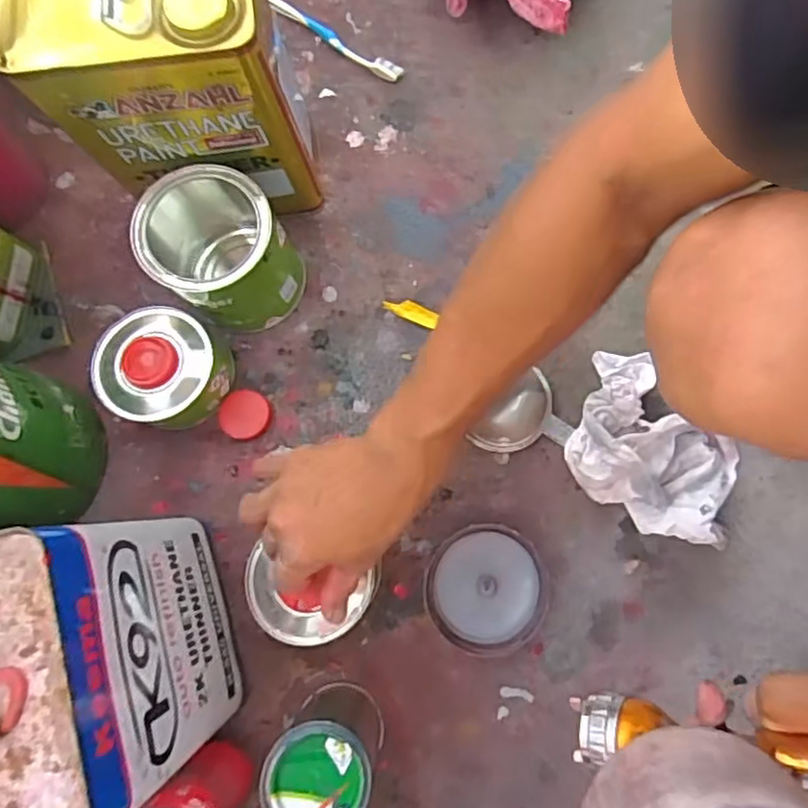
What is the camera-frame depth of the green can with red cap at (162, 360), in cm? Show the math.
Opposite edges: (88, 368), (235, 368)
Real size across the view ≈ 13.3 cm
Size in the image = 235 − 88 = 147 px
Focal length ≈ 640 px
Depth = focal length × real size / size in the image = 640 × 13.3 / 147 = 57.9 cm
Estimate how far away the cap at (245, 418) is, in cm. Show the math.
Opposite edges: (217, 415), (273, 415)
Real size across the view ≈ 5.2 cm
Size in the image = 273 − 217 = 56 px
Depth = focal length × real size / size in the image = 640 × 5.2 / 56 = 59.4 cm
